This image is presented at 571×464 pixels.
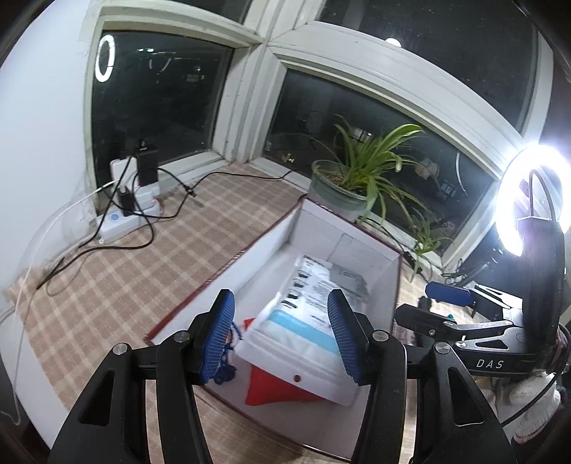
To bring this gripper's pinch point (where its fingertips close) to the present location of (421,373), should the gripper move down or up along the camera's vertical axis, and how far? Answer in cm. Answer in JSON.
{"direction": "down", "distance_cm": 1.8}

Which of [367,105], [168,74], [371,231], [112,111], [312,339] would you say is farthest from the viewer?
[371,231]

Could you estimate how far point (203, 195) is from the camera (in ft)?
1.430

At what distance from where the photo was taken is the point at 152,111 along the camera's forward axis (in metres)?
0.336

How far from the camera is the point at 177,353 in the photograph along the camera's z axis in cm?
6.4

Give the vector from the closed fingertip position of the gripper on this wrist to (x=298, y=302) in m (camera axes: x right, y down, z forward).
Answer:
(0.019, 0.038, 0.108)

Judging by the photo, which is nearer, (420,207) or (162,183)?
(162,183)

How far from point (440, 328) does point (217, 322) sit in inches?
7.62

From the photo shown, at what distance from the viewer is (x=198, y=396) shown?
17.1cm

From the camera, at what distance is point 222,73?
0.421 metres

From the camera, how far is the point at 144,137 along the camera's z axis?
0.359 meters

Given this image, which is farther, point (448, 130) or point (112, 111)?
point (448, 130)

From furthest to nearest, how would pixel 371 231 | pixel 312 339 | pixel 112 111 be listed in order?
1. pixel 371 231
2. pixel 112 111
3. pixel 312 339

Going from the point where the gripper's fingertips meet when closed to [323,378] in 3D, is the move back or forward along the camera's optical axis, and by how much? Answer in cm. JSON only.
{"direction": "forward", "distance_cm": 3.9}

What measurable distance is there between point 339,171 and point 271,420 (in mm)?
478

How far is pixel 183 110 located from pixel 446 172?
0.637 m

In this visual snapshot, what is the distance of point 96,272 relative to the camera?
0.226 m

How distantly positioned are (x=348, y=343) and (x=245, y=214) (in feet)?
1.228

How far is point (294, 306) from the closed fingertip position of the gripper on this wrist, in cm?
10.9

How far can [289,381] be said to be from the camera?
16.3 cm

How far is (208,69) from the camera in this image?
1.236 feet

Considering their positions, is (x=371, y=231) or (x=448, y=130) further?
(x=371, y=231)

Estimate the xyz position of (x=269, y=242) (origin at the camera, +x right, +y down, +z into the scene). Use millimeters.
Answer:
(-15, 7, 290)

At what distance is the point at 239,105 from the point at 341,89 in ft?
0.850

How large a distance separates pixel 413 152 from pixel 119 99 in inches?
24.79

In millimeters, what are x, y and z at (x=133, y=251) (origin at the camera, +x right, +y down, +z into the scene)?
(-222, 22, 277)

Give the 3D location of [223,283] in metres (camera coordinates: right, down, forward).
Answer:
(-0.058, 0.046, 0.210)
